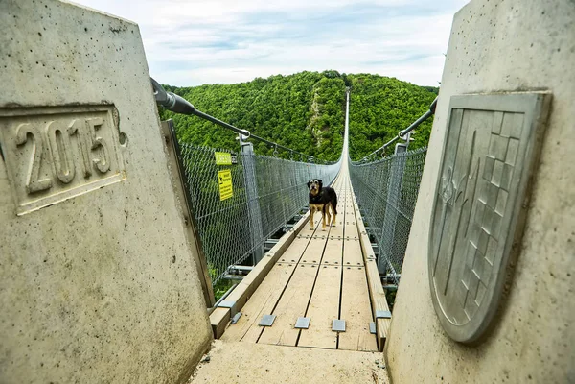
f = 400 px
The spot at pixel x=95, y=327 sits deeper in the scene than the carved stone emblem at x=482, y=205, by 6.4 in.
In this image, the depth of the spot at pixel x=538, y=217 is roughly 32.2 in.
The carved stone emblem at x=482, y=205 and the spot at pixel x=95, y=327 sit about 42.5 in from each other.
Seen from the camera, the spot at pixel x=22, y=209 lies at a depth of 38.6 in.
